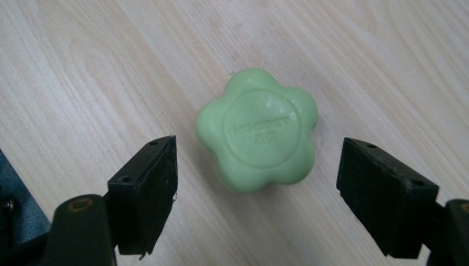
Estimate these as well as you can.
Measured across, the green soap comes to 0.060 meters.
